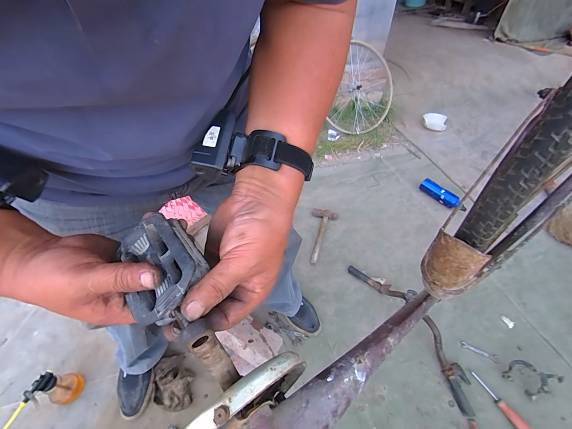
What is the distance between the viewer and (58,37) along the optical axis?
0.12 metres

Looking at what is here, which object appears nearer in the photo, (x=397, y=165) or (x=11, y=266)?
(x=11, y=266)

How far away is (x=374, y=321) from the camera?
3.056 feet

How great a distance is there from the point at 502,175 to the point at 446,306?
907mm

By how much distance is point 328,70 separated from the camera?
252 mm

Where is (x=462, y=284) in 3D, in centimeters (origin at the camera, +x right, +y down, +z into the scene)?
(21.6, 8.6, 32.0)

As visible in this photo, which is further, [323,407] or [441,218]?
[441,218]

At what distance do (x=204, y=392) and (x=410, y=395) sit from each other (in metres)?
0.62

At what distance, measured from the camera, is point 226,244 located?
0.713 ft

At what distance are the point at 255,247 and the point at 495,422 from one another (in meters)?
0.97

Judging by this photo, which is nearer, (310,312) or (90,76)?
(90,76)

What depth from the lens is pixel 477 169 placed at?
1415 mm

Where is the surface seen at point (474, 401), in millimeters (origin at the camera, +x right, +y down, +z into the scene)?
(545, 542, 753)

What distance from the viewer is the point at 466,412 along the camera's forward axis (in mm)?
729

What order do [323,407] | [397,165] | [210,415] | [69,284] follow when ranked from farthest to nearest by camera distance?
[397,165]
[323,407]
[210,415]
[69,284]

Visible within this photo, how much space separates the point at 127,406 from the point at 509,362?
3.765 ft

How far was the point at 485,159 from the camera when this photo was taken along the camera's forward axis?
57.41 inches

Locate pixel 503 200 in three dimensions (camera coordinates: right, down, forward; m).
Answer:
(0.201, -0.013, 0.241)

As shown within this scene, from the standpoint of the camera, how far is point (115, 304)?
0.22 meters

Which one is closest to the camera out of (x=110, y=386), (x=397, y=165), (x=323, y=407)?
(x=323, y=407)

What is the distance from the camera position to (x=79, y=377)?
0.82 metres

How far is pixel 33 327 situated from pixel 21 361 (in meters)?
0.10

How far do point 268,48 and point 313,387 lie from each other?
0.38 meters
